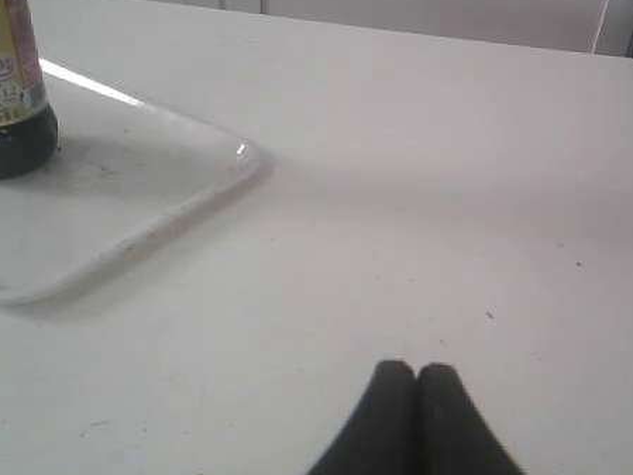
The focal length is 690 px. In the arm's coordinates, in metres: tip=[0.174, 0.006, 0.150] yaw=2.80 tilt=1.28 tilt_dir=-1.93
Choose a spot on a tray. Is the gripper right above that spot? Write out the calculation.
Tray: pixel (137, 165)
Going straight down, the gripper lands: below the picture
Error right in the picture: about -0.165 m
Error up in the picture: about 0.304 m
Picture right, in the arm's axes = (cos(yaw), sin(yaw)) = (cos(2.80), sin(2.80)) = (-0.942, 0.335)
Picture up, in the arm's axes = (-sin(yaw), cos(yaw)) = (-0.335, -0.942)
Move = error right * picture right + error up * picture up = -0.165 * (-0.942, 0.335) + 0.304 * (-0.335, -0.942) = (0.054, -0.342) m
Target = tip + move = (0.174, 0.006) + (0.054, -0.342) = (0.228, -0.336) m
Length of the move = sqrt(0.054^2 + (-0.342)^2) = 0.346 m
Lined up (within 0.02 m)? 0.346 >= 0.02, so no
